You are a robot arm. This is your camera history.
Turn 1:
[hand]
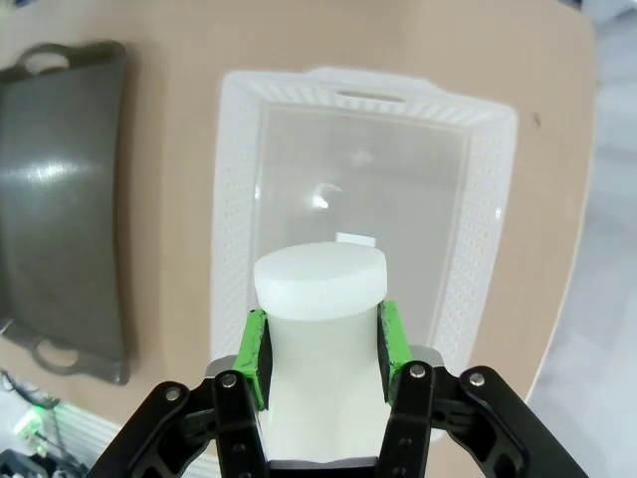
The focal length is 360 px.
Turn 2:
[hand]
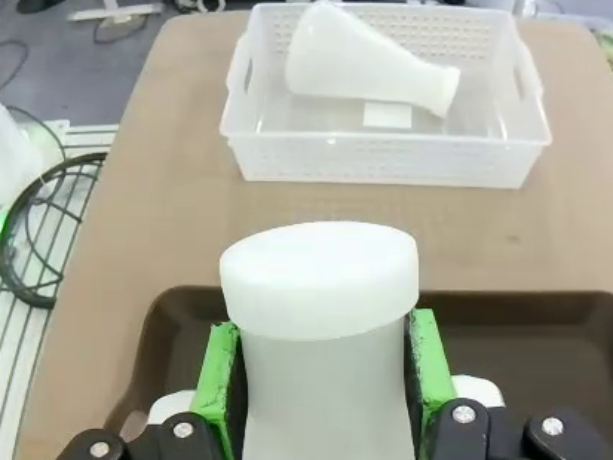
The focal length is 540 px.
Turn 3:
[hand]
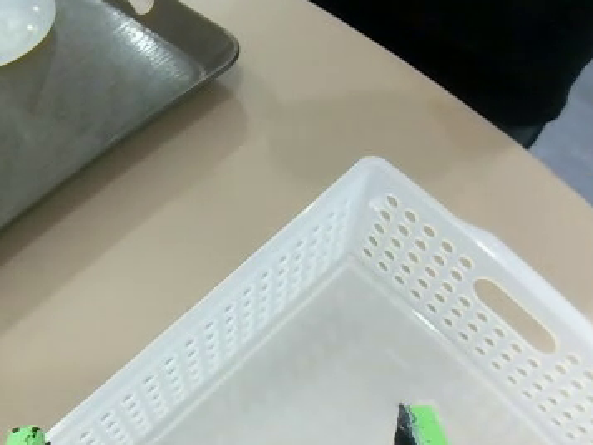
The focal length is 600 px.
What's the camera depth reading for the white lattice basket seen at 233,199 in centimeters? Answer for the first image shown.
28.8 cm
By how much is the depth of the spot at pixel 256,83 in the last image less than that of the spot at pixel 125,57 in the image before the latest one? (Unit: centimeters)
173.9 cm
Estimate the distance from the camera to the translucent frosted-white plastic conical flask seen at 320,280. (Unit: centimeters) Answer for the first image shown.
12.9 cm
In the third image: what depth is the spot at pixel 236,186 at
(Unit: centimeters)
37.6 cm
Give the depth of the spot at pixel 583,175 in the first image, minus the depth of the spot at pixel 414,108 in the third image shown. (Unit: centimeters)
-13.7 cm
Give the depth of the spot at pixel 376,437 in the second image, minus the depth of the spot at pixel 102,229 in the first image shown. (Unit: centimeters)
-21.6 cm
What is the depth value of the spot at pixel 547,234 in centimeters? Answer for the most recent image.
38.8 cm
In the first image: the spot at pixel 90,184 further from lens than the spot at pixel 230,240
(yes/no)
yes
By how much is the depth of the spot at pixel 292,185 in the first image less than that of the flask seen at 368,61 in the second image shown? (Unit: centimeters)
17.8 cm
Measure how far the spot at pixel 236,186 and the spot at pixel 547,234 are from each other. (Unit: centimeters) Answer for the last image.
21.0 cm
